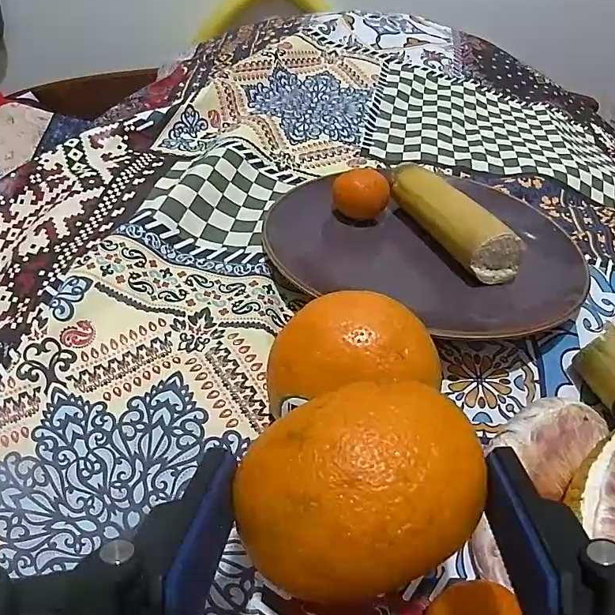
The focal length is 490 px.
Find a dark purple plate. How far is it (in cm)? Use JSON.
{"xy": [402, 283], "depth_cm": 26.6}
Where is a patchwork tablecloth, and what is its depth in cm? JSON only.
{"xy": [110, 330], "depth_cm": 20.5}
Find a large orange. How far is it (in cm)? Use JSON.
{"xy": [360, 492], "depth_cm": 9.1}
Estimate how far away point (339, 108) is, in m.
0.419
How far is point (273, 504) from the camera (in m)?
0.094
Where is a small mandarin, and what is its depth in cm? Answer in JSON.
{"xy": [360, 193], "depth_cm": 29.8}
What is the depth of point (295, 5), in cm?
113.7
